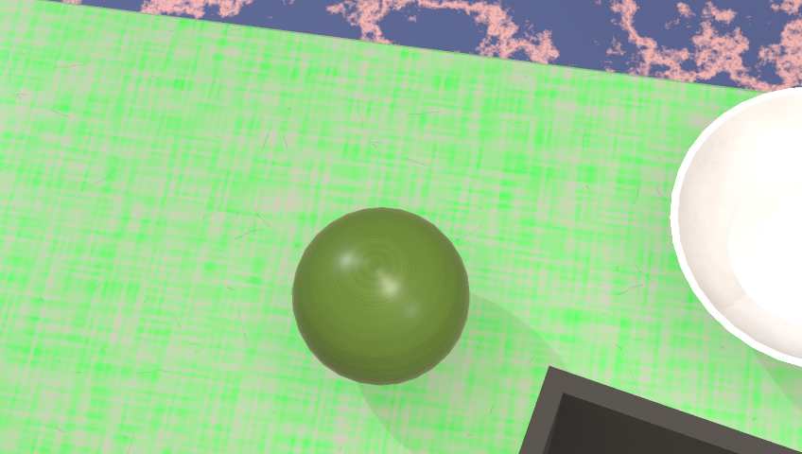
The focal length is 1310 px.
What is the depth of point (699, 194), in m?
0.56
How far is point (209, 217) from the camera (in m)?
0.59
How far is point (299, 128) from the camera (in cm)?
60.9
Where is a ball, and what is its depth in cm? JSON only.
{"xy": [380, 296], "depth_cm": 50.2}
